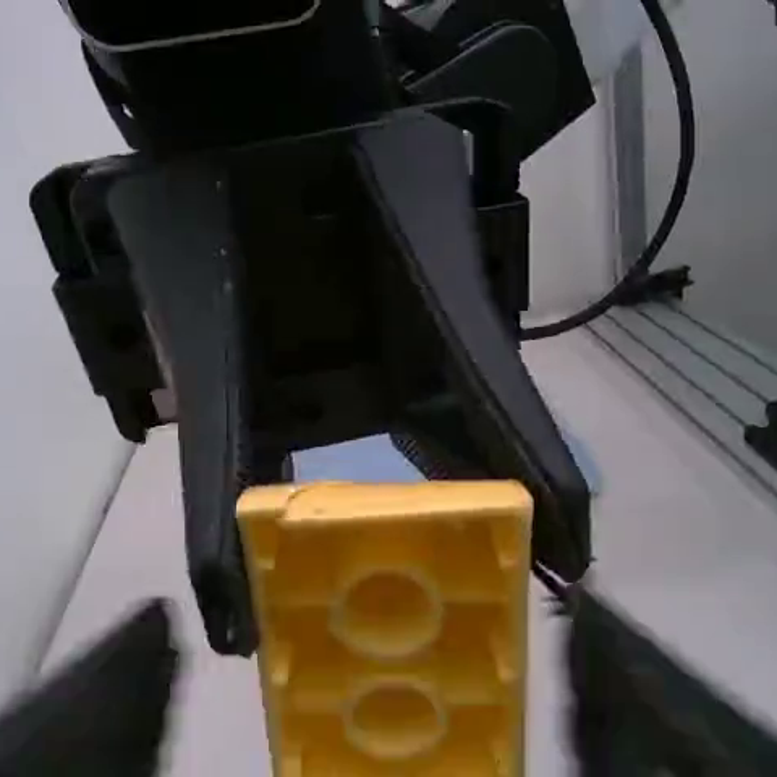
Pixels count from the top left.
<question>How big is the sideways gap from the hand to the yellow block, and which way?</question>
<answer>0.2 centimetres right.</answer>
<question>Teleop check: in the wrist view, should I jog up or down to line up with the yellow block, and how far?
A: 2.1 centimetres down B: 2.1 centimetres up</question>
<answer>B</answer>
